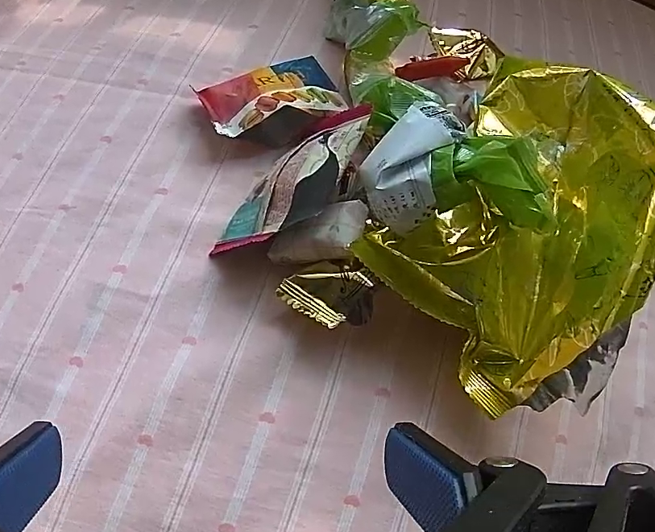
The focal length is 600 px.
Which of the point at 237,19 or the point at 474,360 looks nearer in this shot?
the point at 474,360

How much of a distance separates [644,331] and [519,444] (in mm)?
104

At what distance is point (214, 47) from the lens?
14.15 inches

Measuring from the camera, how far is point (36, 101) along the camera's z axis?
0.32 meters

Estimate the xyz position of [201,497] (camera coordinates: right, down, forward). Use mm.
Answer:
(-48, 93, 226)

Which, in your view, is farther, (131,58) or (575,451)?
(131,58)

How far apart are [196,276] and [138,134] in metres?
0.10

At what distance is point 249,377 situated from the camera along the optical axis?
0.25 m

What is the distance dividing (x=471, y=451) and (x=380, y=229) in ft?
0.34

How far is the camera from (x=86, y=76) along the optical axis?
336 millimetres

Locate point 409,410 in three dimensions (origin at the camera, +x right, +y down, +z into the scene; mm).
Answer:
(37, 62, 255)

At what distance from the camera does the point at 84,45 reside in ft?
1.16

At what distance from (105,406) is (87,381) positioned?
0.01m

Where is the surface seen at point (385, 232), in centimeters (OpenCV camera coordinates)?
(2.4, -1.4, 24.6)

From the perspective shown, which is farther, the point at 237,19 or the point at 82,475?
the point at 237,19

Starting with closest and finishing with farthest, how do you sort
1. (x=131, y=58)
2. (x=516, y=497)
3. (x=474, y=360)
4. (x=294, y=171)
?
(x=516, y=497), (x=474, y=360), (x=294, y=171), (x=131, y=58)

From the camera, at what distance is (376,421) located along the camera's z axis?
25.1 cm

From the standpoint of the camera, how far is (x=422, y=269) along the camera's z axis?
245 millimetres

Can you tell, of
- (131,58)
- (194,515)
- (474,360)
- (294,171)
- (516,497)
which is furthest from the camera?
(131,58)

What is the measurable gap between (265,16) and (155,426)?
280 millimetres

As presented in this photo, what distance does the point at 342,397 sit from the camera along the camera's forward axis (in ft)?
0.84

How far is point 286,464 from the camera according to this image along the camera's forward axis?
23.7 centimetres

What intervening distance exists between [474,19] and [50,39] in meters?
0.30
